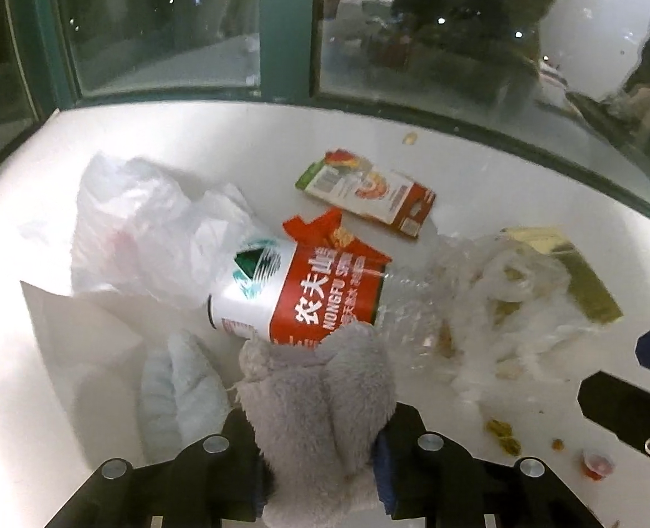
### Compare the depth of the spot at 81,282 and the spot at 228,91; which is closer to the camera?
The spot at 81,282

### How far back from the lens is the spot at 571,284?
0.22 meters

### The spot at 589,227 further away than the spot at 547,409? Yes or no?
Yes

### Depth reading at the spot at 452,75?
0.37 meters

